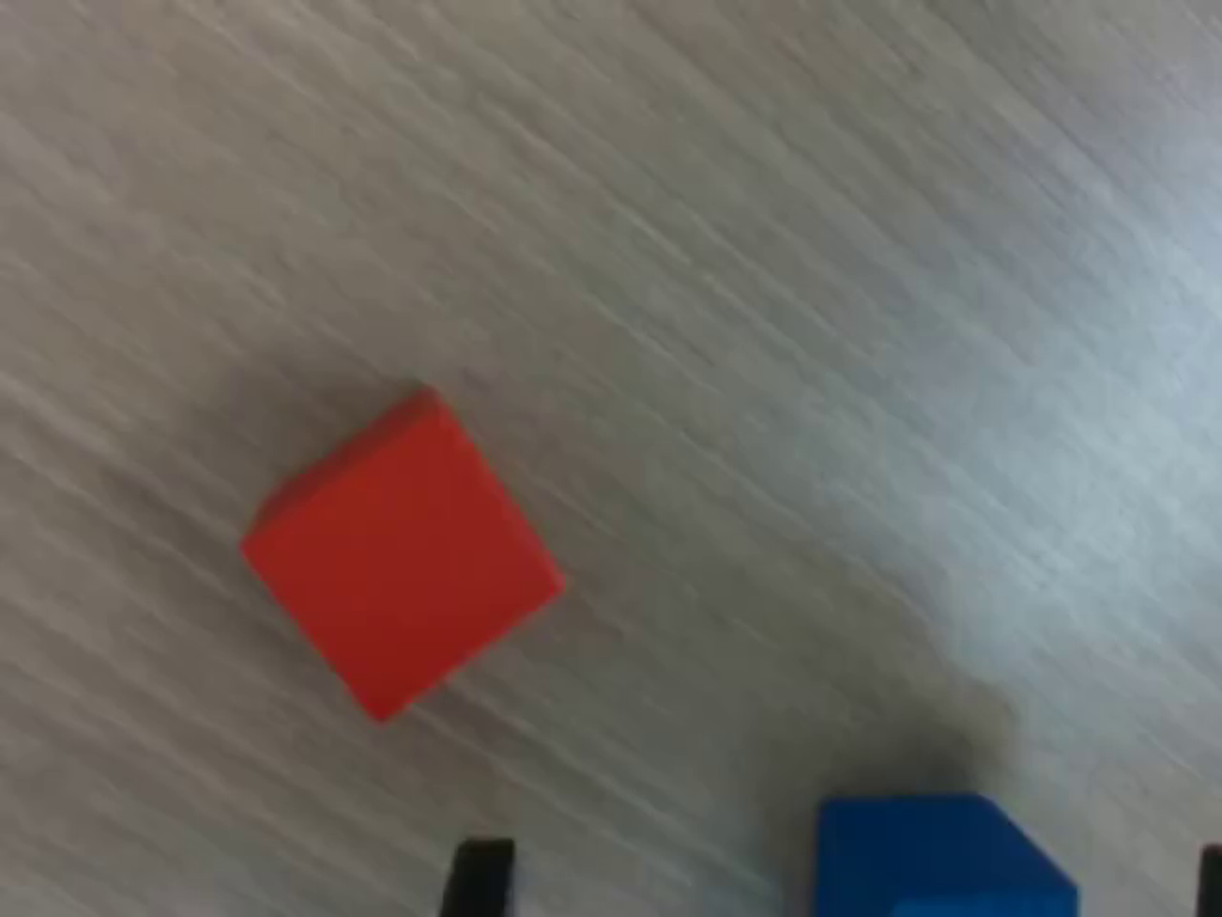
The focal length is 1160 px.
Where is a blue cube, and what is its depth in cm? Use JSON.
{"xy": [898, 854], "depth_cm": 15.1}
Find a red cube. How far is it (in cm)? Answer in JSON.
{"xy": [396, 549], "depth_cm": 12.2}
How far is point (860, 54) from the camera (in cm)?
14.7
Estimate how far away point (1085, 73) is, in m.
0.152
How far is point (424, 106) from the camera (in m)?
0.139
